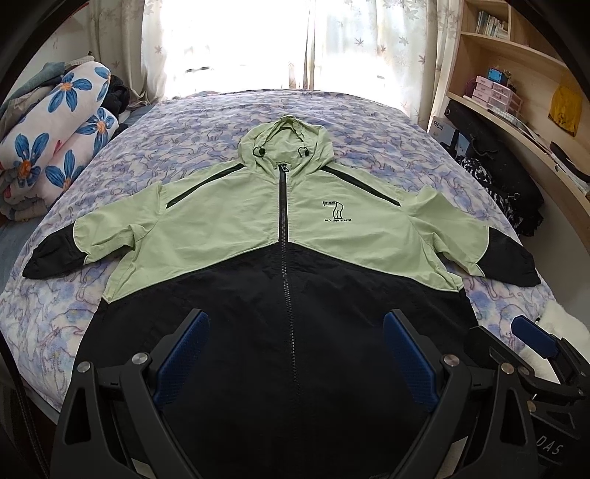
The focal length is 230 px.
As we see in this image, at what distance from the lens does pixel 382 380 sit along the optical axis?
0.20 metres

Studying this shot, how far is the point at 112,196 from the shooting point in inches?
17.26

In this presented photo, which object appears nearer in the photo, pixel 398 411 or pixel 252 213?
pixel 398 411

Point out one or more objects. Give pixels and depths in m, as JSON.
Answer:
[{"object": "jacket", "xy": [284, 236], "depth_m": 0.370}]

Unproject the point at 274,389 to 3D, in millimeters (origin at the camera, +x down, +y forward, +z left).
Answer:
(138, 195, 19)

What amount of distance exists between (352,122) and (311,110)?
191mm

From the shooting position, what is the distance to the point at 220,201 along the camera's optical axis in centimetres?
41.6

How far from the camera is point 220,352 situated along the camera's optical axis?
22.0cm

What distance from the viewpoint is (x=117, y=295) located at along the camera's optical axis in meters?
0.25

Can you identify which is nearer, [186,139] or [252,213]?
[252,213]

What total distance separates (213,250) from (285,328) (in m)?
0.17

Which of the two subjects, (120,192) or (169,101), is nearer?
(120,192)

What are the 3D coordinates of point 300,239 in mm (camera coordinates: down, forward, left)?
(-17, 367, -10)

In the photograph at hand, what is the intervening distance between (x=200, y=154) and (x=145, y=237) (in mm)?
336

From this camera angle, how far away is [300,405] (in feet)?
0.60

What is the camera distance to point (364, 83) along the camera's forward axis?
3.626 ft

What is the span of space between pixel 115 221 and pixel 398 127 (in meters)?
1.00

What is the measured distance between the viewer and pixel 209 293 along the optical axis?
0.895 ft
